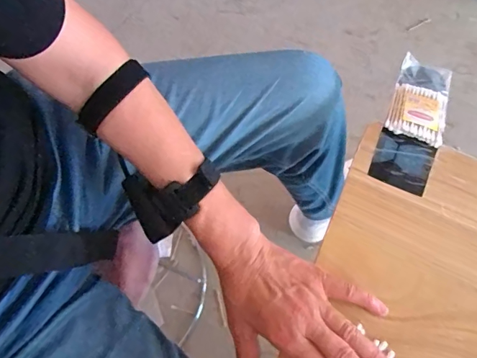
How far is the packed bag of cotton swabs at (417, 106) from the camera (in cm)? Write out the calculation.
Edges: (432, 66), (411, 138)
Real size ≈ 8.8 cm
Size in the image = √((432 − 411)² + (138 − 66)²) = 75 px
Focal length ≈ 400 px
Depth = focal length × real size / size in the image = 400 × 8.8 / 75 = 46.9 cm
